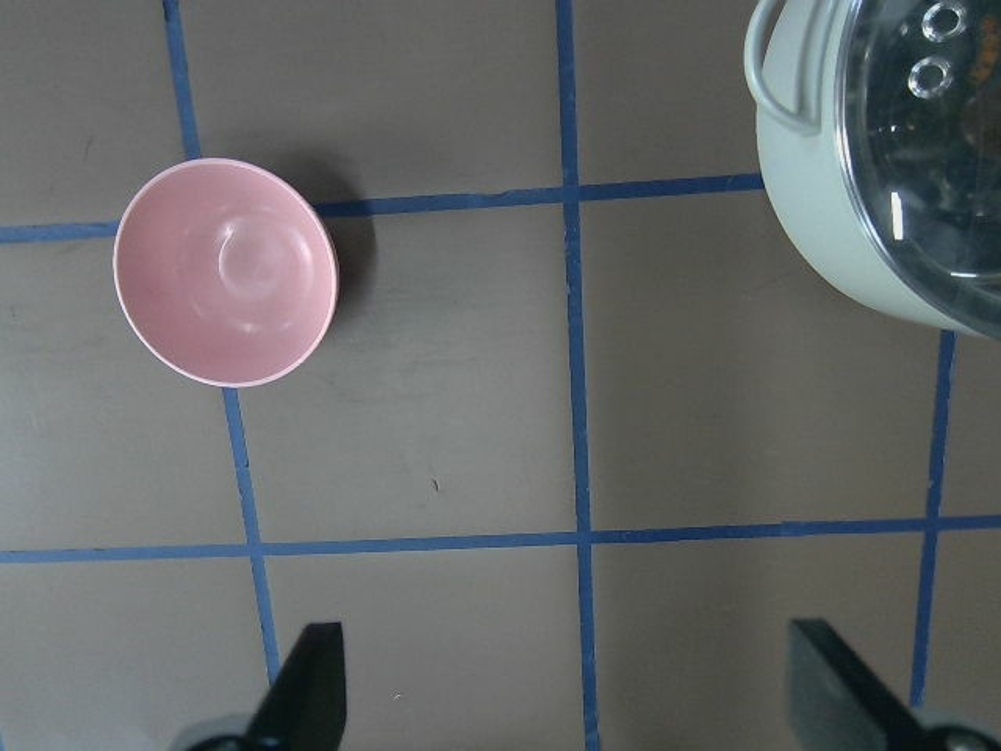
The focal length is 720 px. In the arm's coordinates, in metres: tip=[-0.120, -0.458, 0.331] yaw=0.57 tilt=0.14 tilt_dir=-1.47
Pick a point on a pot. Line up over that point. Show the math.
Pot: pixel (878, 93)
Spot straight below the gripper: (553, 351)
Gap right in the image ≈ 0.148 m
Gap up in the image ≈ 0.142 m
Image right, in the arm's axes = (cos(yaw), sin(yaw)) = (cos(0.57), sin(0.57)) = (0.842, 0.540)
Image up, in the arm's axes = (-sin(yaw), cos(yaw)) = (-0.540, 0.842)
Move = gap right × image right + gap up × image up = 0.148 × (0.842, 0.540) + 0.142 × (-0.540, 0.842) = (0.048, 0.199) m
Target = tip + move = (-0.120, -0.458) + (0.048, 0.199) = (-0.072, -0.259) m
Length of the move = √(0.048² + 0.199²) = 0.205 m
Lined up before the move (within 0.02 m)? 0.205 ≥ 0.02, so no
